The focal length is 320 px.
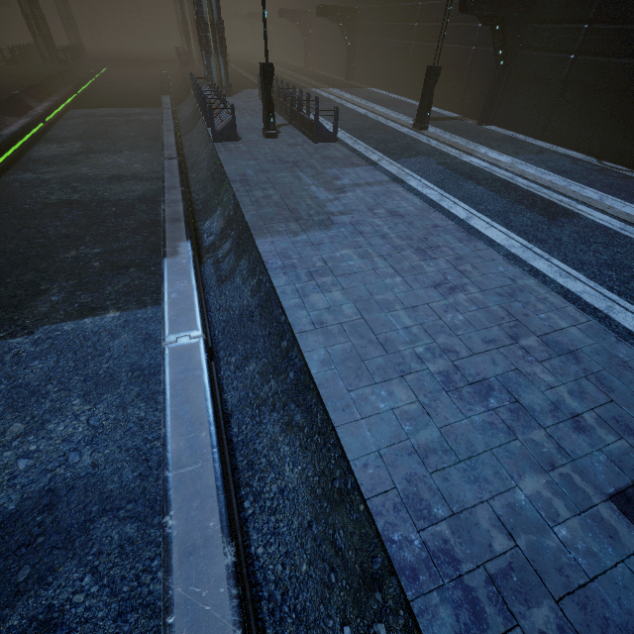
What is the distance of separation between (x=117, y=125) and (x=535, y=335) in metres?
23.4

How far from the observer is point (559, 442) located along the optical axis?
3.78 m

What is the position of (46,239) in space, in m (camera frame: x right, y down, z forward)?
(-7.58, -2.18, 8.87)

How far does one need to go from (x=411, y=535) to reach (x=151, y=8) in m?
83.8

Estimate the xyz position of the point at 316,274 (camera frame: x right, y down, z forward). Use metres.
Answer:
(-0.01, -0.82, 6.16)

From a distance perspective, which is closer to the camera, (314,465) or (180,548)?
(180,548)

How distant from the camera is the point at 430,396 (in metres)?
4.19

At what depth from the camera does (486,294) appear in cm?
589

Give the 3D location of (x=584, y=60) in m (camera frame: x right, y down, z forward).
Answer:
(10.68, -10.20, 12.63)

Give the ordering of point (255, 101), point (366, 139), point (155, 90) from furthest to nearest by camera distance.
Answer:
1. point (155, 90)
2. point (255, 101)
3. point (366, 139)

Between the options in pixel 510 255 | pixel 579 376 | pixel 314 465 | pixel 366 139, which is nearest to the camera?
pixel 314 465

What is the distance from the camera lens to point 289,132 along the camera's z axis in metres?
14.4

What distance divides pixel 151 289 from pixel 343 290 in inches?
182

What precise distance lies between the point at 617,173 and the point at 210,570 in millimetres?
16624

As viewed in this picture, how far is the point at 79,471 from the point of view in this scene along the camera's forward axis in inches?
172

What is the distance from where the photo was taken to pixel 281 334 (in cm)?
535

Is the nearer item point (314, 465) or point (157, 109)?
point (314, 465)

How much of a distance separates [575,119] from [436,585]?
59.8 ft

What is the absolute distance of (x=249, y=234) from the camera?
7559 mm

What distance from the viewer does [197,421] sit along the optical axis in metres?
4.20

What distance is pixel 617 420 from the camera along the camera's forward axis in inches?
159

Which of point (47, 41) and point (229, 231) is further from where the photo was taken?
point (47, 41)

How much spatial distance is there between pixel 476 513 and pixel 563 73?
18.3 metres
